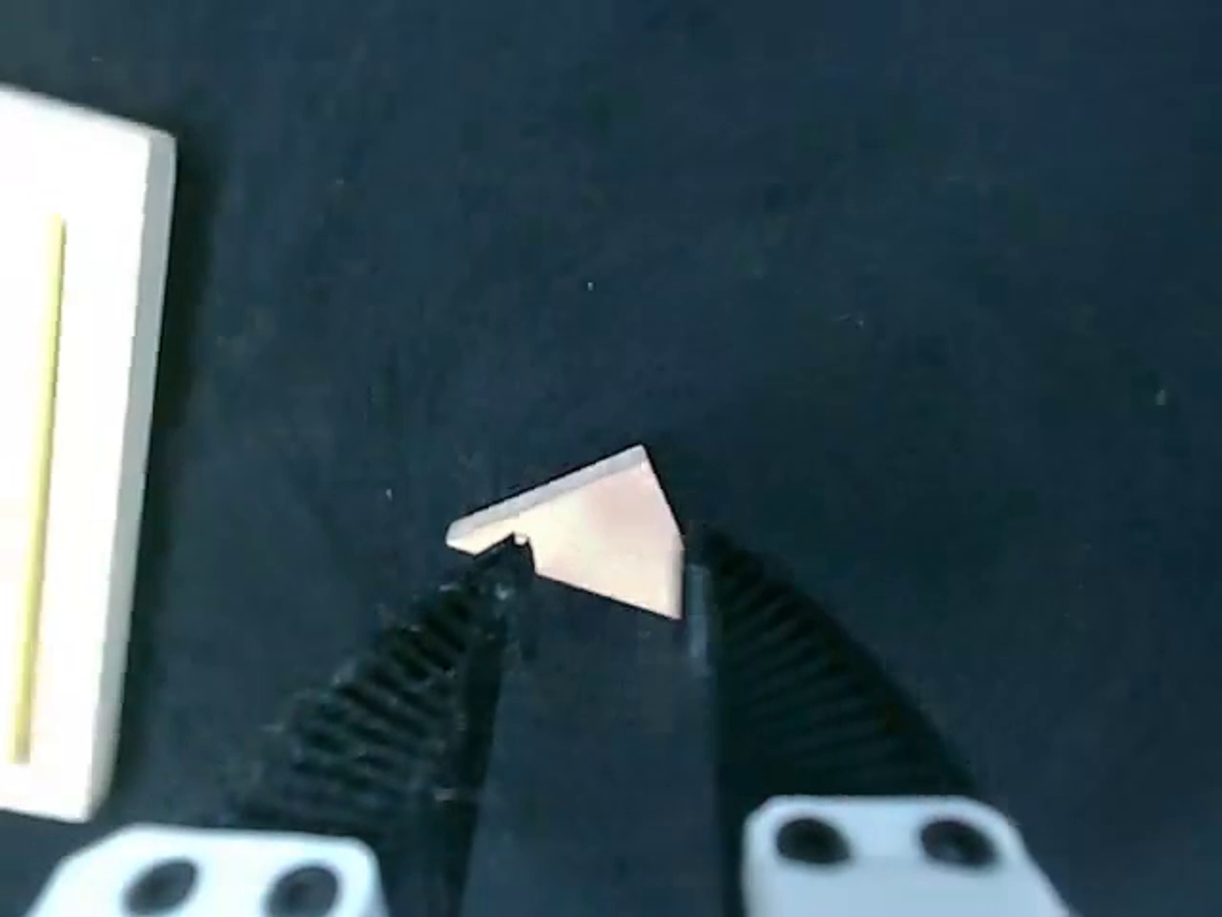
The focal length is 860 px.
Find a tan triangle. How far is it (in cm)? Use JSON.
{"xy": [590, 520], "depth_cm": 14.1}
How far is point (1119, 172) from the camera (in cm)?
13.1
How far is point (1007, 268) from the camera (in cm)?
13.5
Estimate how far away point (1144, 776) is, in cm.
17.0
